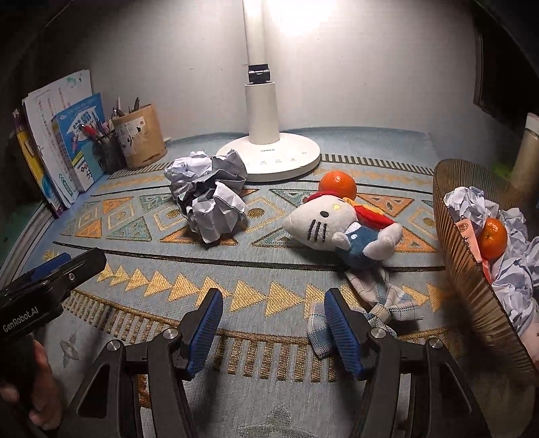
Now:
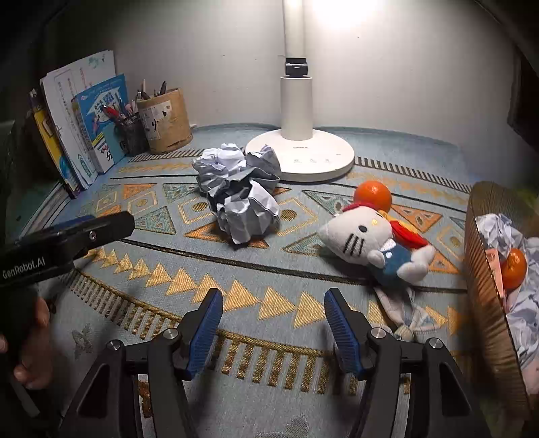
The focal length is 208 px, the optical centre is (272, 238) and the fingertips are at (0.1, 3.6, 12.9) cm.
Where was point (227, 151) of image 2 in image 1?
[196, 158]
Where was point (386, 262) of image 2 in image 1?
[352, 243]
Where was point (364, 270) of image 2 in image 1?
[333, 256]
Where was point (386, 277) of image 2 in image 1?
[353, 258]
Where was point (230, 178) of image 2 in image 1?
[197, 180]
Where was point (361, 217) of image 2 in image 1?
[323, 204]
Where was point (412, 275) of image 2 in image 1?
[378, 251]
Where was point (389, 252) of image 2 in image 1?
[354, 234]
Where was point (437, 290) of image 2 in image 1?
[413, 270]
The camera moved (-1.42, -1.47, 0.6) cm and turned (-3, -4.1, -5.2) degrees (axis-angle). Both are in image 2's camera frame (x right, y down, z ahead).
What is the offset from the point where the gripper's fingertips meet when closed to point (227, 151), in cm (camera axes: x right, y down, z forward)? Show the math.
Match in image 1: (196, 158)
Lens distortion: too large to triangulate
Depth ≈ 21.5 cm
Right of the camera ≈ -5.0 cm
Down from the camera ≈ -9.8 cm
Offset = (right, down, depth) - fingertips = (-5.0, -9.8, 21.5) - (0.1, 3.6, 12.9) = (-5.1, -13.4, 8.6) cm
Would closing now pinch that exact spot? no
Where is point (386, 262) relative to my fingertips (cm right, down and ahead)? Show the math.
Match in image 1: (352, 243)
Lens distortion: too large to triangulate
Depth ≈ 12.9 cm
Right of the camera ≈ 8.0 cm
Down from the camera ≈ 1.7 cm
Offset = (right, down, depth) - fingertips = (8.0, 1.7, 12.9) - (0.1, 3.6, 12.9) = (7.9, -1.9, 0.0) cm
Would closing now pinch that exact spot? no
